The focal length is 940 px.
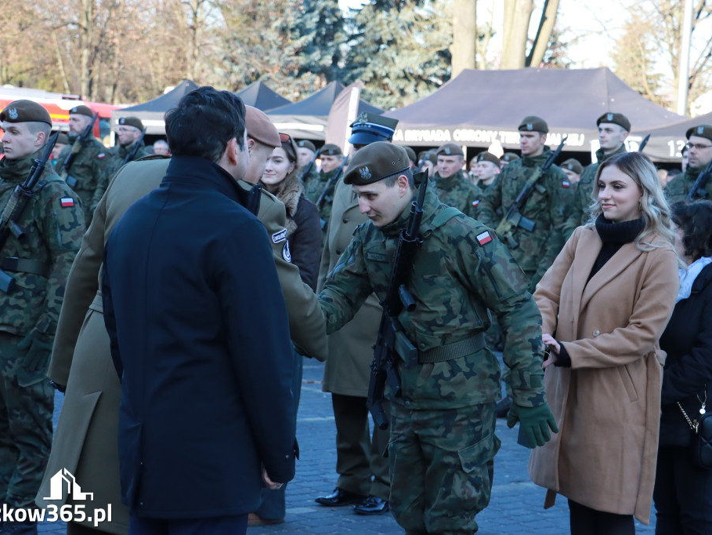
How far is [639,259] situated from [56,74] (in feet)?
150

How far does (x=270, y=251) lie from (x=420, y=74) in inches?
1314

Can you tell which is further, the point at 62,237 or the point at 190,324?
the point at 62,237

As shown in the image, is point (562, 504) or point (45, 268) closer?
point (45, 268)

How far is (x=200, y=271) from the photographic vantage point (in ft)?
8.33

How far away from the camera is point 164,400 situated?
8.38ft

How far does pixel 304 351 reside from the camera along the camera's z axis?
3.60m

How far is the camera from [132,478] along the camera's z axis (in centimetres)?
258

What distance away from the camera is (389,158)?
381 centimetres

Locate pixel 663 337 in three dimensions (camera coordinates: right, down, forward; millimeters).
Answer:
(1433, 326, 4418)

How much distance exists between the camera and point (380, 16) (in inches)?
1387

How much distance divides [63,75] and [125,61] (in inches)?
121

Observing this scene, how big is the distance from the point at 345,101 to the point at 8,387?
40.8ft

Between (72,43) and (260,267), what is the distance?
40.3 metres

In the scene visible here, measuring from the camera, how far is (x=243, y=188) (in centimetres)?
278

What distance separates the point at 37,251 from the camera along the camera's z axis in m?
5.14

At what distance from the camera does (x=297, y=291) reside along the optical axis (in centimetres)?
335

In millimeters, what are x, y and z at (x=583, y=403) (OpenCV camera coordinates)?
(981, 585, 4079)

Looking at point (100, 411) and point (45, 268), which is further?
point (45, 268)

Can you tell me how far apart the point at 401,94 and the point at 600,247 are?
31.8 m

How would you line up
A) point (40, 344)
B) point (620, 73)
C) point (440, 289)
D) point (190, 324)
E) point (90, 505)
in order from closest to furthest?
point (190, 324), point (90, 505), point (440, 289), point (40, 344), point (620, 73)

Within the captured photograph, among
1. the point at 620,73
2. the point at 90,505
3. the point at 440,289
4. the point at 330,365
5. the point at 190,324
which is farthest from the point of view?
the point at 620,73

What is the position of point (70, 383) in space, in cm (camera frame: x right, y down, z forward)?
(-99, 40, 324)
